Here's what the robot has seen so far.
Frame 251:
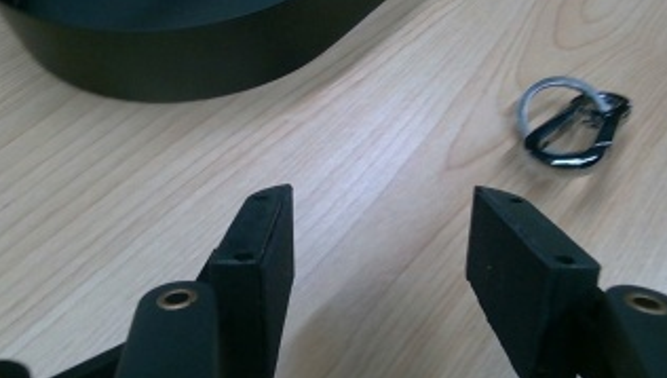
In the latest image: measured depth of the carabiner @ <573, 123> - 14.8 cm
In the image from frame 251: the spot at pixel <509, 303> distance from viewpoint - 8.0 cm
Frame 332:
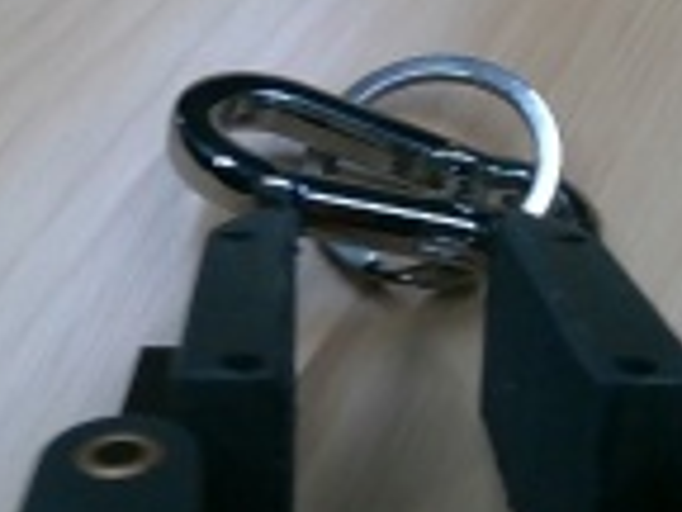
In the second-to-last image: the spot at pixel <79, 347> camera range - 11.7 cm
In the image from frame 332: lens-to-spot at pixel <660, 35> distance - 13.6 cm
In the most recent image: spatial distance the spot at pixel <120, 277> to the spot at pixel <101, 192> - 1.2 cm
